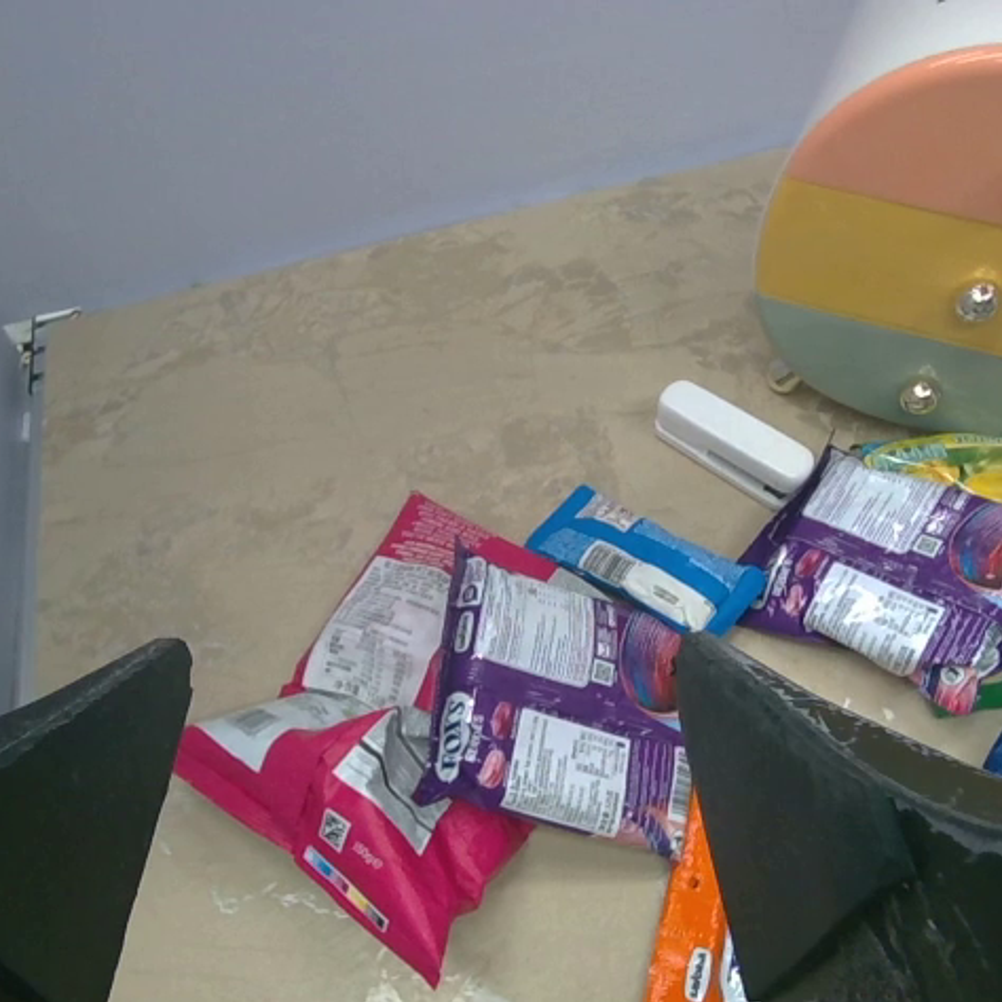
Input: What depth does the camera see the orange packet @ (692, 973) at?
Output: The depth is 15.3 inches.
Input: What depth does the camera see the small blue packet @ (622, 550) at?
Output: The depth is 19.1 inches.
